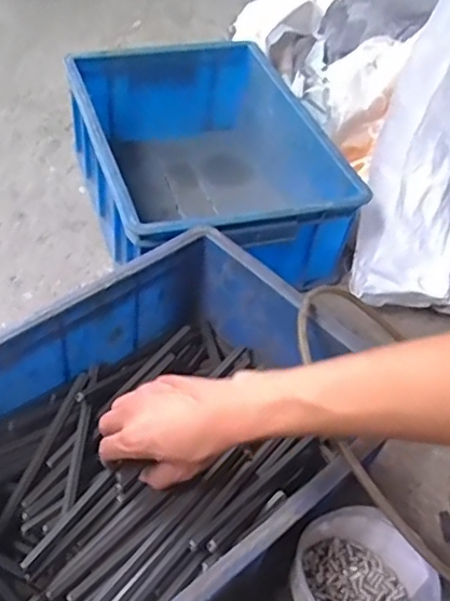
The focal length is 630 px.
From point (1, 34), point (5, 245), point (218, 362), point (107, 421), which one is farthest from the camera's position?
point (1, 34)

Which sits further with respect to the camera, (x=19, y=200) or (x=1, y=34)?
(x=1, y=34)

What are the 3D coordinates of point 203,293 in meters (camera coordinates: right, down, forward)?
(-0.026, -0.007, 0.734)

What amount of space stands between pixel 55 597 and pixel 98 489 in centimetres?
10.2

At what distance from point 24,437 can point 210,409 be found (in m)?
0.212

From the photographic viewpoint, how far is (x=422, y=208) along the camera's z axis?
0.820m

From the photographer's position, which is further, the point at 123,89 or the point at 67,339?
the point at 123,89

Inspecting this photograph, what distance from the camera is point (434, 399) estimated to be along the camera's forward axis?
41.1 cm

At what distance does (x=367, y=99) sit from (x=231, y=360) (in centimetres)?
43.1

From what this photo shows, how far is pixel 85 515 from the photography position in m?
0.543

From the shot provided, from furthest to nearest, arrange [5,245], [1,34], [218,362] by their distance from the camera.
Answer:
[1,34]
[5,245]
[218,362]

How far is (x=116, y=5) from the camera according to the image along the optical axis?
150.1 centimetres

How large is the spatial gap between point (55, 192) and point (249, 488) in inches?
22.21

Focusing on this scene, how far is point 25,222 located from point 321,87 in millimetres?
461

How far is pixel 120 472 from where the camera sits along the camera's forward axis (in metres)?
0.564

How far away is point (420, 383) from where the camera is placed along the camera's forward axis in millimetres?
414

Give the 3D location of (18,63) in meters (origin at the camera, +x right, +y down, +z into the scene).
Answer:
(-0.400, -0.457, 1.234)

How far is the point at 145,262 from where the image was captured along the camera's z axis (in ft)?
2.118

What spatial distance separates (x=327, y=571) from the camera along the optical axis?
22.10 inches

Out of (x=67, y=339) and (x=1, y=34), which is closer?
(x=67, y=339)

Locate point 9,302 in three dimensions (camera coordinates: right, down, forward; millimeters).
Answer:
(-270, 2, 773)

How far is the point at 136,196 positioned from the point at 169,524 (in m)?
0.551

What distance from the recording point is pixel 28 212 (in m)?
0.904
